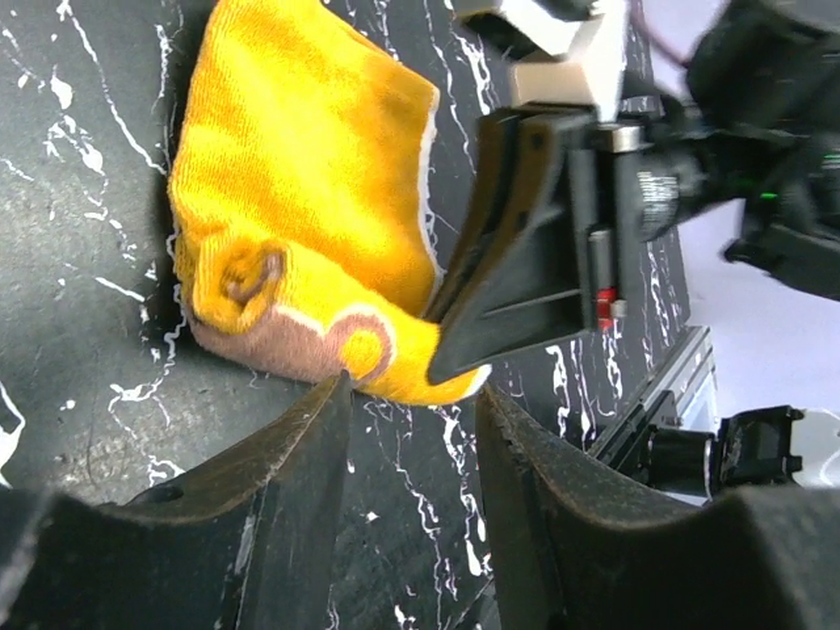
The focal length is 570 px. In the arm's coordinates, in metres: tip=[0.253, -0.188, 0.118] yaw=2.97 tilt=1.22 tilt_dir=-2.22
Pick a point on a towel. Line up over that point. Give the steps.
Towel: at (298, 177)
Going straight down, the gripper lands at: (198, 389)
Gap right in the image ≈ 0.026 m
Gap up in the image ≈ 0.086 m
Image right, in the arm's axes = (cos(yaw), sin(yaw)) = (cos(2.97), sin(2.97)) = (-0.985, 0.171)
Image up, in the arm's axes = (-sin(yaw), cos(yaw)) = (-0.171, -0.985)
Move = gap right × image right + gap up × image up = 0.026 × (-0.985, 0.171) + 0.086 × (-0.171, -0.985) = (-0.040, -0.080) m
Target = tip + move = (0.253, -0.188) + (-0.040, -0.080) = (0.213, -0.268) m
Length of the move = √((-0.040)² + (-0.080)²) = 0.089 m
Lined up before moving (within 0.02 m)? 0.089 ≥ 0.02, so no
